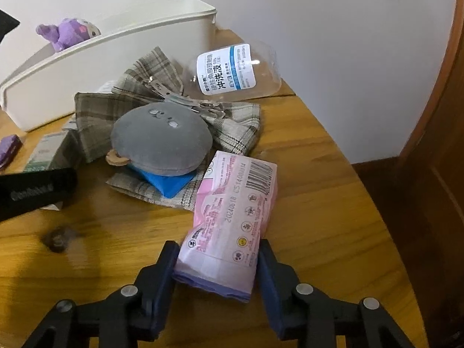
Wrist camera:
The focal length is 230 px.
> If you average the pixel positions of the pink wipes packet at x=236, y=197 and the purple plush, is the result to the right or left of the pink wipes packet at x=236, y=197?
Left
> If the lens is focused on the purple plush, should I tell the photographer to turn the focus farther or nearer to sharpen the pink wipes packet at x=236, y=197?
Nearer
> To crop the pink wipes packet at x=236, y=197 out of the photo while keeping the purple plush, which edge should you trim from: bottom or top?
Bottom
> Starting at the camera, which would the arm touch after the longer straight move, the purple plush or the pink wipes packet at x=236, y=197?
The purple plush
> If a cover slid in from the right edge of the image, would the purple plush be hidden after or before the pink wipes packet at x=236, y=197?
After
